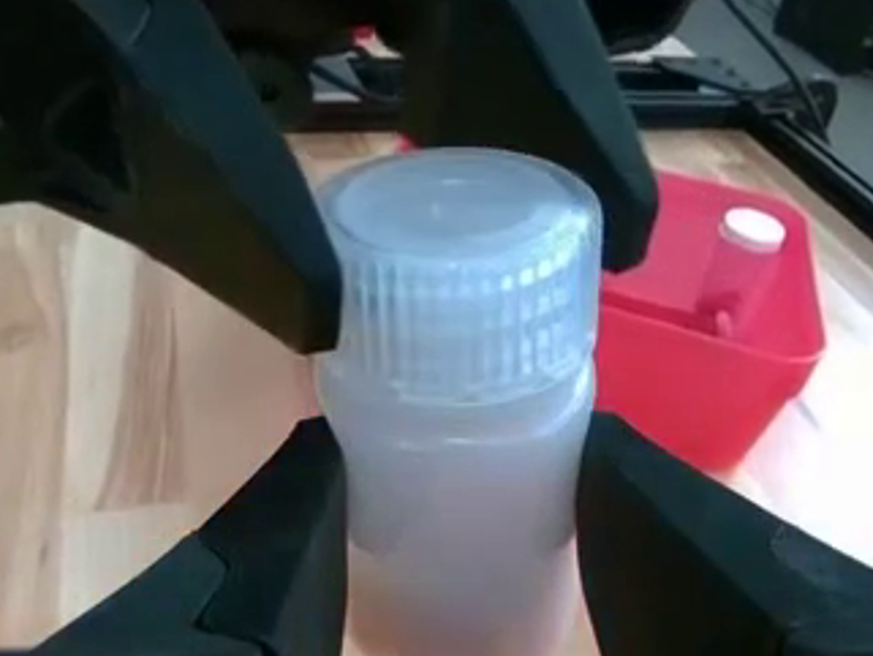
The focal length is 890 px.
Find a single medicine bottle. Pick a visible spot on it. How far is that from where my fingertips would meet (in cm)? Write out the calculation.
Where the fingertips would meet: pixel (479, 462), depth ≈ 10.9 cm
Single medicine bottle: pixel (460, 417), depth ≈ 8.8 cm
Forward = object depth − fingertip depth = 8.8 − 10.9 = -2.1 cm
Right of the fingertips ≈ -0.4 cm
Down from the fingertips ≈ -0.8 cm
Straight-line distance = √(forward² + right² + down²) = √((-2.1)² + (-0.4)² + (-0.8)²) = 2.3 cm
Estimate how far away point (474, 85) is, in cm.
12.6
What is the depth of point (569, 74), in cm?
10.6
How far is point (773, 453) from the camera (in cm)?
36.7
